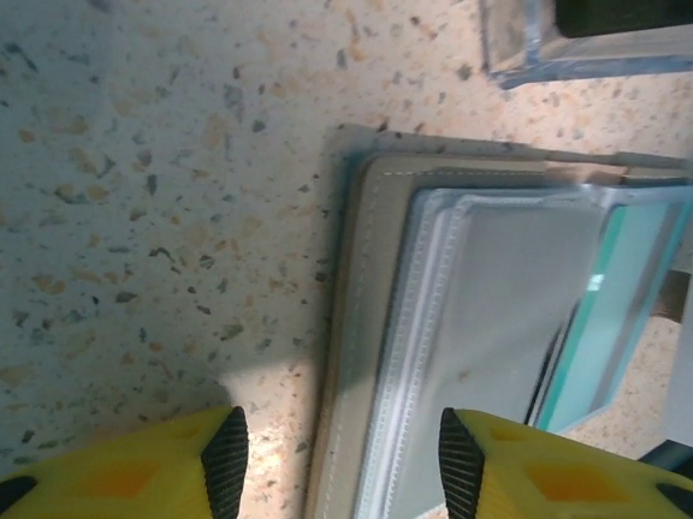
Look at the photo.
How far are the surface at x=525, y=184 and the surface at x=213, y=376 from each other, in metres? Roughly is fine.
0.09m.
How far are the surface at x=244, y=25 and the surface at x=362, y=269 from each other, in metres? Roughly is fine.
0.05m.
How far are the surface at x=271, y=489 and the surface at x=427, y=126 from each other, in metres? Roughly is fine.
0.09m.
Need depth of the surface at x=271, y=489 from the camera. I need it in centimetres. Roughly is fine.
11cm.
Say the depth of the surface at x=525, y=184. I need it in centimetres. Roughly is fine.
12cm.
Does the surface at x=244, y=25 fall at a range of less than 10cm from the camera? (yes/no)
Yes.
